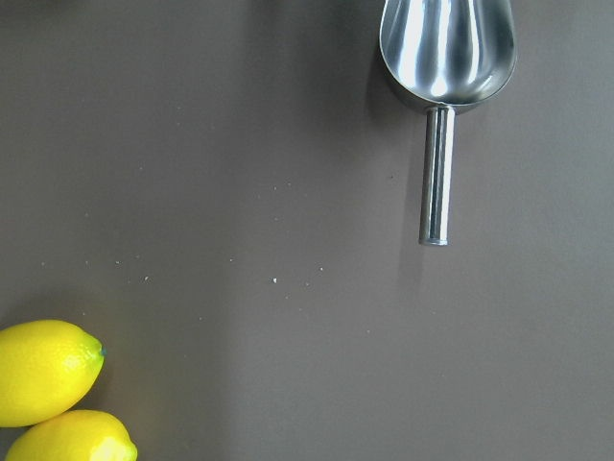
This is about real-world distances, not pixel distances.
- Determine the distance from the spot at pixel (x=396, y=387) to the spot at pixel (x=528, y=282). Reply in plain English.
- Looks like 0.134 m.
- The spot at pixel (x=532, y=49) is how far from the camera? Reply in plain English.
- The spot at pixel (x=532, y=49) sits about 0.350 m away.
- Depth to the spot at pixel (x=585, y=362), please. Reply in plain English.
- Roughly 0.358 m.
- Looking at this photo, what's the depth of the spot at pixel (x=193, y=146)? Reply in plain English.
- I'd say 0.339 m.
